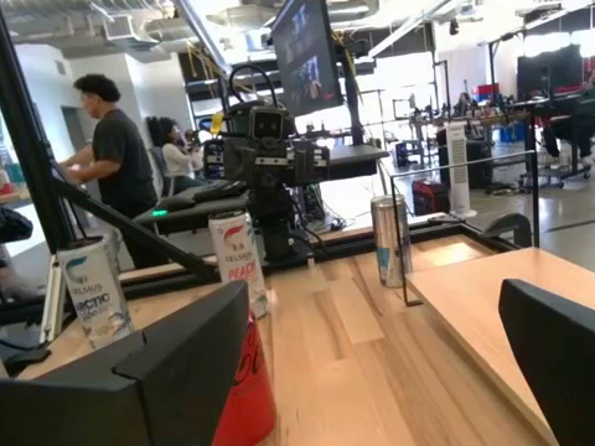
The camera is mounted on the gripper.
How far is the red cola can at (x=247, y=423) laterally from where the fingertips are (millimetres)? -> With respect to the gripper tips, the lateral displacement of the red cola can at (x=247, y=423) is 87 millimeters to the left.
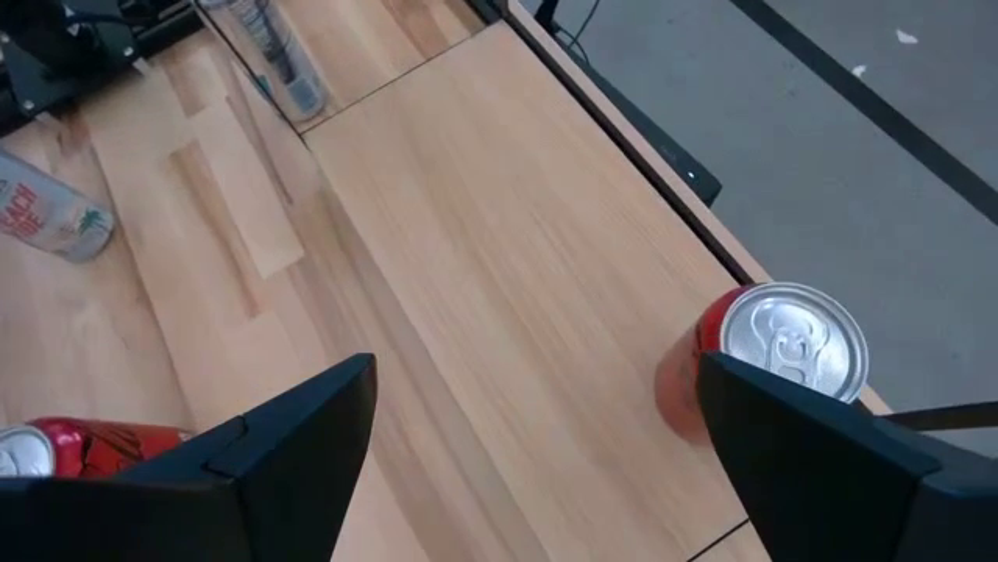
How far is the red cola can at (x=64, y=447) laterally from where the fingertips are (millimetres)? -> With respect to the gripper tips, the lateral displacement of the red cola can at (x=64, y=447) is 241 millimeters to the left.
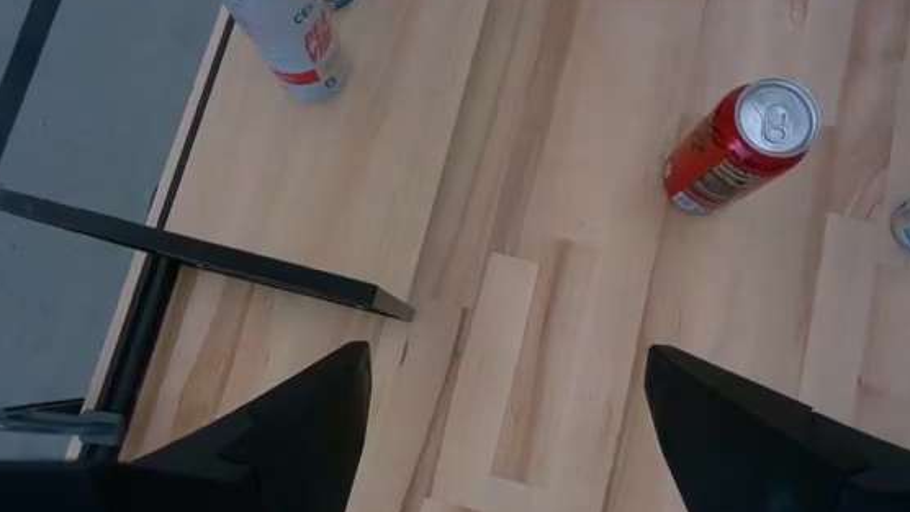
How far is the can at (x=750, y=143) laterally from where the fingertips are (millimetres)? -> With respect to the gripper tips, the lateral displacement of the can at (x=750, y=143) is 164 millimeters to the right.
